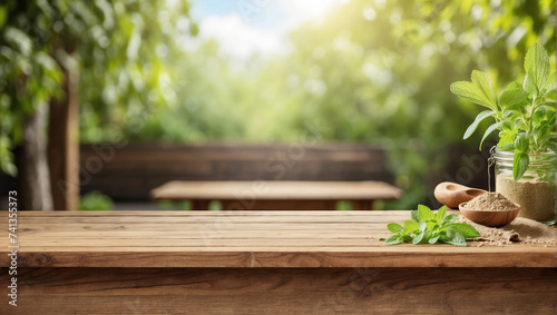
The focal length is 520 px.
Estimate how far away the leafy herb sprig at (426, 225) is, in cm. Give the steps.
Endpoints: (387, 228), (477, 230)
Physical size ≈ 17.0 cm
Size in pixels = √((477 - 387)² + (230 - 228)²) = 90 px
Distance = focal length · physical size / size in pixels = 520 · 17.0 / 90 = 98.2 cm
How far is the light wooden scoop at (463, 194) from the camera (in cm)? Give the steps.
Endpoints: (439, 183), (482, 193)
Physical size ≈ 11.5 cm
Size in pixels = √((482 - 439)² + (193 - 183)²) = 44 px
Distance = focal length · physical size / size in pixels = 520 · 11.5 / 44 = 135.9 cm
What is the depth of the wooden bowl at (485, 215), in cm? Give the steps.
Endpoints: (458, 210), (519, 212)
Physical size ≈ 12.3 cm
Size in pixels = √((519 - 458)² + (212 - 210)²) = 61 px
Distance = focal length · physical size / size in pixels = 520 · 12.3 / 61 = 104.9 cm
